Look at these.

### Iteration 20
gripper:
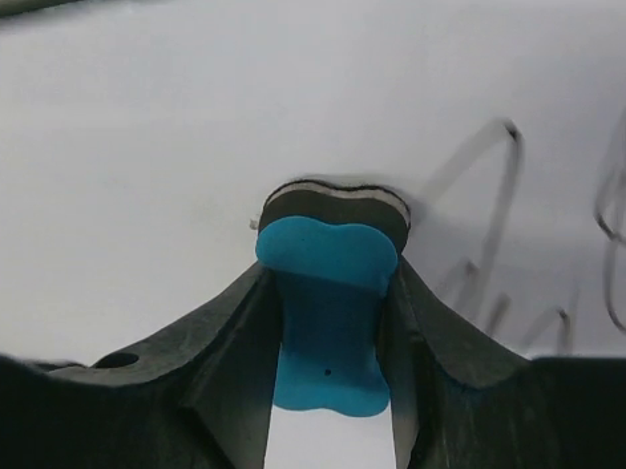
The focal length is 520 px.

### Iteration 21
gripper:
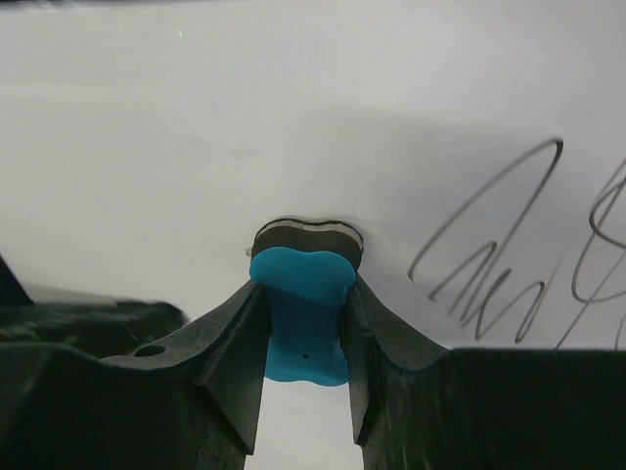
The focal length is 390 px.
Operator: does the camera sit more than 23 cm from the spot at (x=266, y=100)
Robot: no
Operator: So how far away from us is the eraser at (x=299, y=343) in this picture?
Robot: 13.9 cm
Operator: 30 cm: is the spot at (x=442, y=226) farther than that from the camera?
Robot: no
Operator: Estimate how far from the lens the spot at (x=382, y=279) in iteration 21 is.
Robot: 14.5 cm
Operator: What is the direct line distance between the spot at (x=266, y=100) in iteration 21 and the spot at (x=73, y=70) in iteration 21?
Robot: 5.7 cm
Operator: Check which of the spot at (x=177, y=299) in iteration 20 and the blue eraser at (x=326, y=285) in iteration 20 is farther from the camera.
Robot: the spot at (x=177, y=299) in iteration 20
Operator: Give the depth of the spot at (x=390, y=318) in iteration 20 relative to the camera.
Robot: 13.4 cm
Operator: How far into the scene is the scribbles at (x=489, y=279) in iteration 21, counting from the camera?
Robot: 13.8 cm
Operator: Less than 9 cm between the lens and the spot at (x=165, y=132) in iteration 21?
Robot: no
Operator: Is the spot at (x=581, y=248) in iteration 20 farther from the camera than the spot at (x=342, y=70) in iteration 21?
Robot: yes
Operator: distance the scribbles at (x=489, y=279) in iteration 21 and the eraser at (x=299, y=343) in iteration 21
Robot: 7.3 cm
